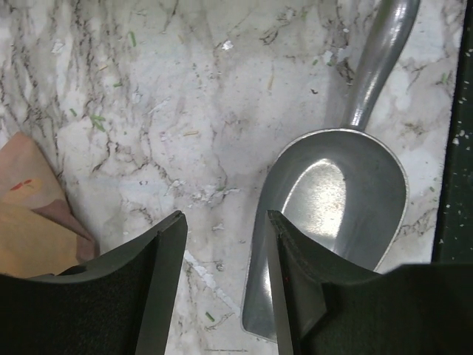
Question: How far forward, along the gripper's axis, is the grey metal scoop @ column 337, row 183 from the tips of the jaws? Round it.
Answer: Approximately 4 centimeters.

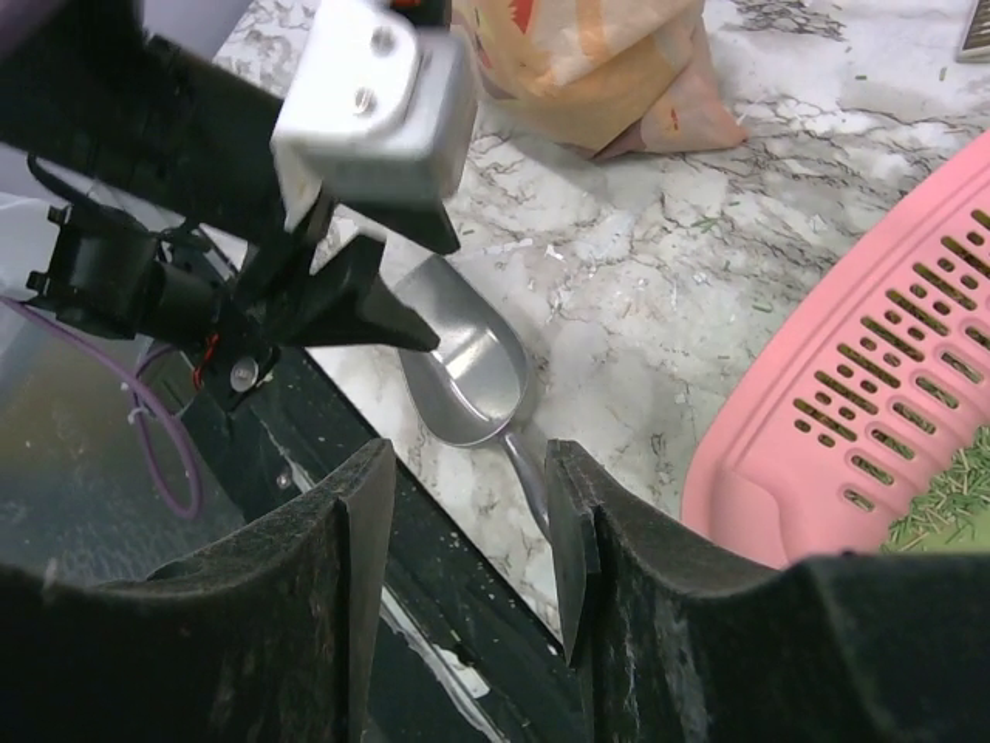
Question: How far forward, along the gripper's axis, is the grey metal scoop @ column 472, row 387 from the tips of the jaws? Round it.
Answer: Approximately 17 centimeters.

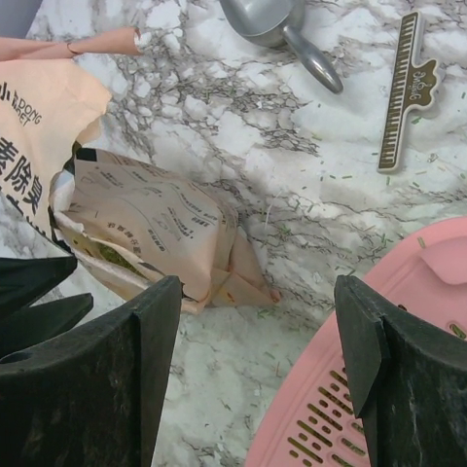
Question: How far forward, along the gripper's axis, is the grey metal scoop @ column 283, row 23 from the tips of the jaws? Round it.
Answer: Approximately 30 centimeters.

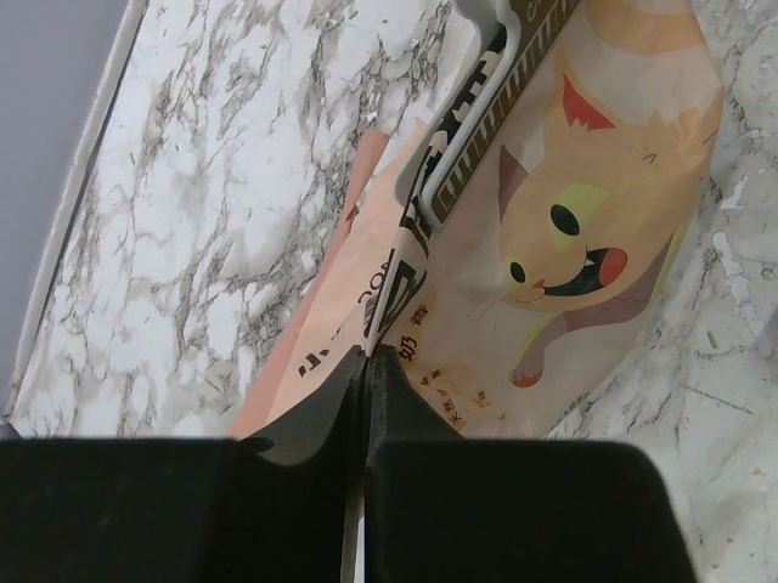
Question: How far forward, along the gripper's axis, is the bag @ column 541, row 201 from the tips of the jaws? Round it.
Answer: Approximately 5 centimeters.

